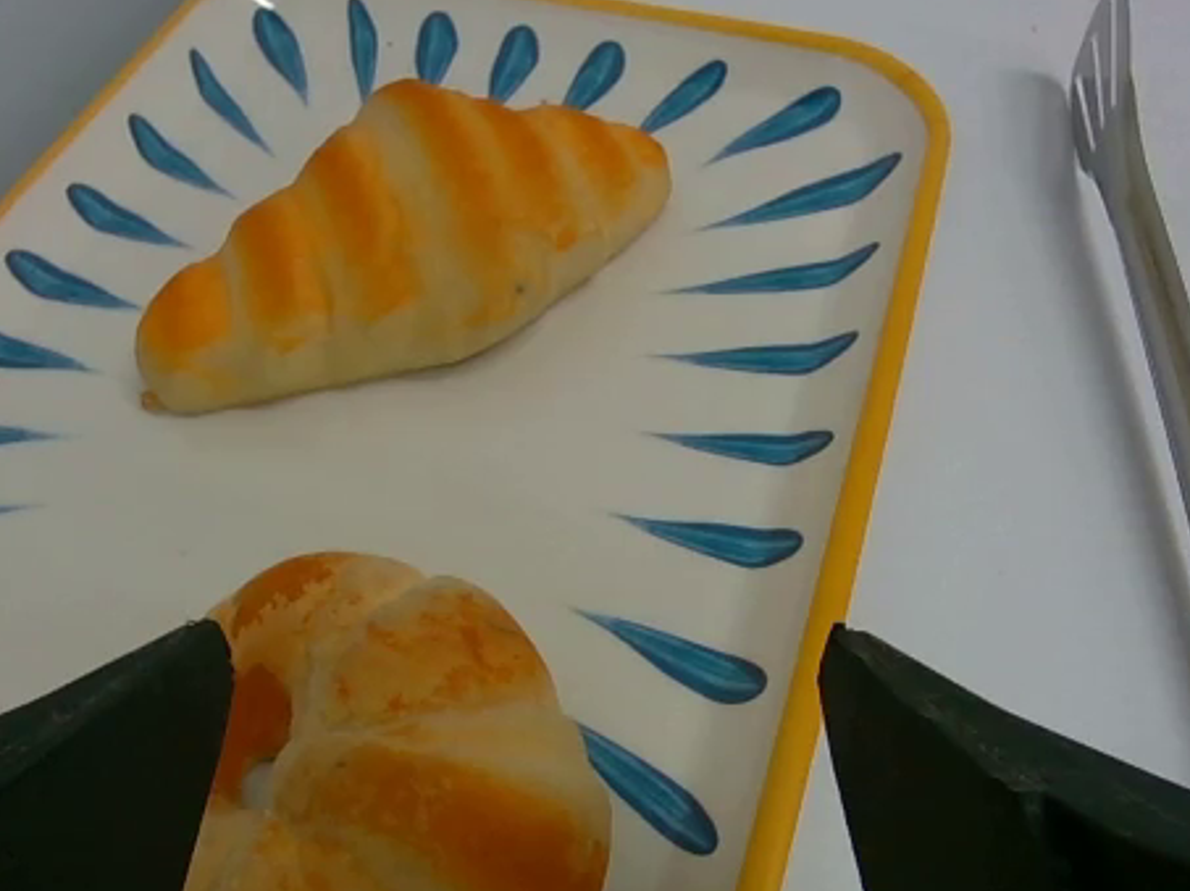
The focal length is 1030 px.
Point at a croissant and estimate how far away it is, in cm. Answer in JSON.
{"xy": [447, 211], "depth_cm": 25.7}
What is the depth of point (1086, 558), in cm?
24.7
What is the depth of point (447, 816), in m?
0.166
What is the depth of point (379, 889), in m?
0.164
